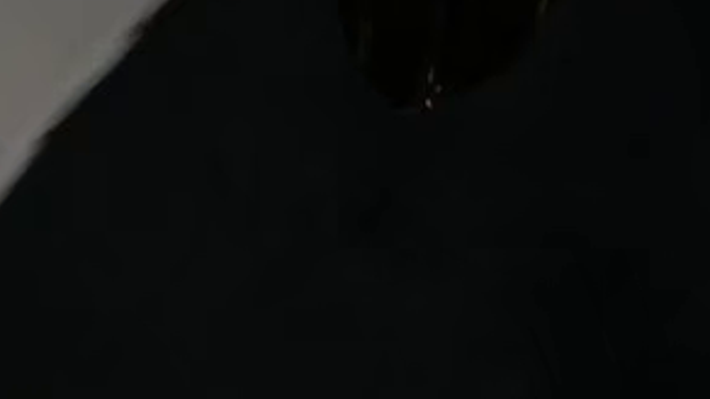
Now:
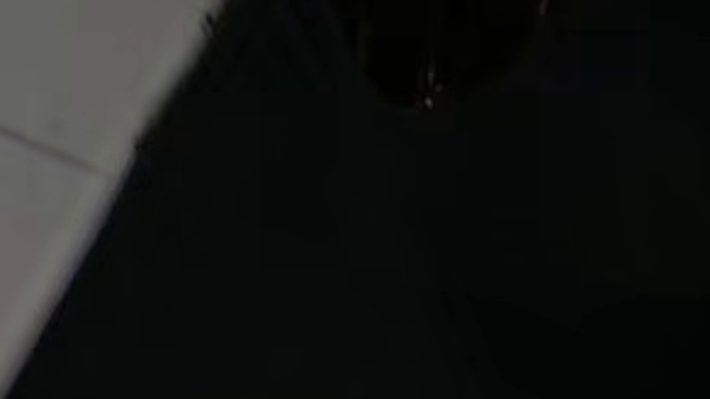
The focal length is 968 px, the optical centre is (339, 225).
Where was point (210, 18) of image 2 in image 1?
[136, 28]
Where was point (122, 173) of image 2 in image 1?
[21, 165]
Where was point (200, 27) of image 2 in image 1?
[127, 36]
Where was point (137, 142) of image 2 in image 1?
[42, 137]
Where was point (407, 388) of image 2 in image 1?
out of view
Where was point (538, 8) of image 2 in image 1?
on the gripper
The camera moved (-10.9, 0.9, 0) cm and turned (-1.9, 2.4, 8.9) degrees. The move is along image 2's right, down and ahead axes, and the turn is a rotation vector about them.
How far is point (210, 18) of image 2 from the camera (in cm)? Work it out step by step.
In image 1: (136, 28)
Lens distortion: small
Corrected for the turn = (136, 28) rotated by (1.9, -2.4, -8.9) degrees = (61, 30)
Disparity in x = 61 - 210 = -149 px
Pixels from centre = 61 - 339 = -278 px
Depth = (focal length * move right - pixels from centre * move ahead) / disparity = (968 * (-10.9) - (-278) * 0) / (-149) = (-10551.2 - 0) / (-149) = -10551.2 / (-149) = 70.8 cm
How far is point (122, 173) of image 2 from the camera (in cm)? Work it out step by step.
In image 1: (21, 165)
Lens distortion: small
Corrected for the turn = (21, 165) rotated by (1.9, -2.4, -8.9) degrees = (-33, 186)
Disparity in x = -33 - 122 = -155 px
Pixels from centre = -33 - 339 = -372 px
Depth = (focal length * move right - pixels from centre * move ahead) / disparity = (968 * (-10.9) - (-372) * 0) / (-155) = (-10551.2 - 0) / (-155) = -10551.2 / (-155) = 68.1 cm
